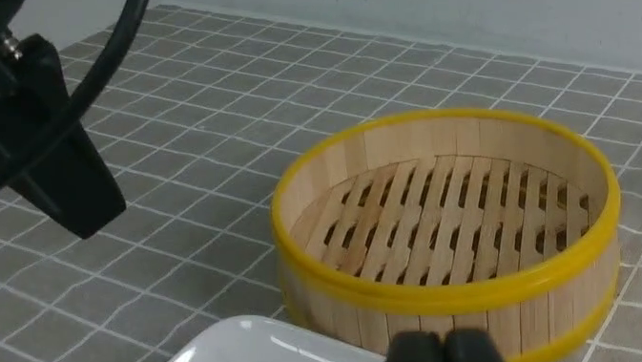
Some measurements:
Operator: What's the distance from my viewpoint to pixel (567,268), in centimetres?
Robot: 48.4 cm
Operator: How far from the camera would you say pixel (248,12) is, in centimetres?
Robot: 116.8 cm
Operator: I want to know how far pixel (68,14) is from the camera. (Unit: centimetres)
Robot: 128.6 cm
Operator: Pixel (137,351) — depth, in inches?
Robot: 22.7 in
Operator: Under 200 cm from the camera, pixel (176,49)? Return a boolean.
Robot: true
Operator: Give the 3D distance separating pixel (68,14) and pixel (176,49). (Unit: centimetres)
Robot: 24.3 cm
